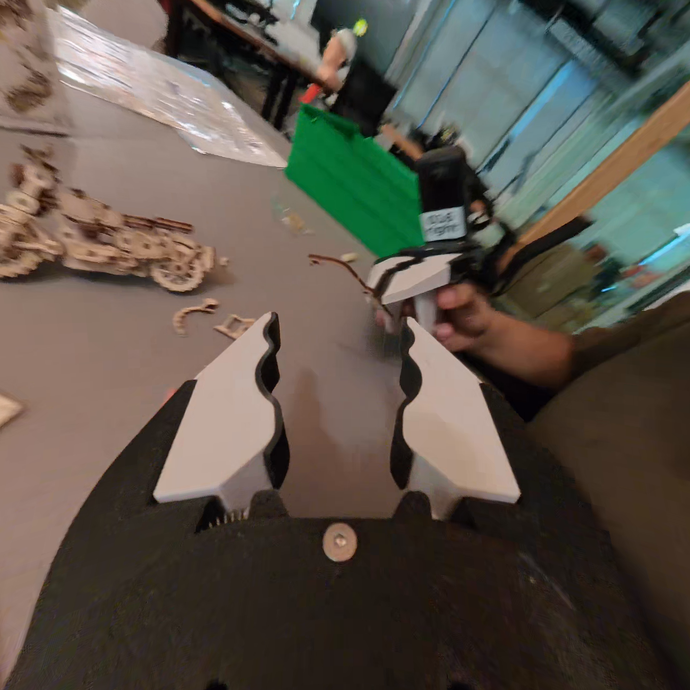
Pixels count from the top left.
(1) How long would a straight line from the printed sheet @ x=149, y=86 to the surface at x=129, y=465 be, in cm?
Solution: Roughly 59.5 centimetres.
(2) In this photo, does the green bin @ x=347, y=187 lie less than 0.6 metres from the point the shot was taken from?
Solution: yes
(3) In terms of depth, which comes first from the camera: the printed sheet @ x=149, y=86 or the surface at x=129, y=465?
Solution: The surface at x=129, y=465 is the nearer one.
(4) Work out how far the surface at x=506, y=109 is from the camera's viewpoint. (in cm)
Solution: 488.3 centimetres, roughly.
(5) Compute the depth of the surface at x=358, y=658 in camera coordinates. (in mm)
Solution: 39 millimetres.
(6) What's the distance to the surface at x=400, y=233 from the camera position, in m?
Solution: Close to 0.444 metres.
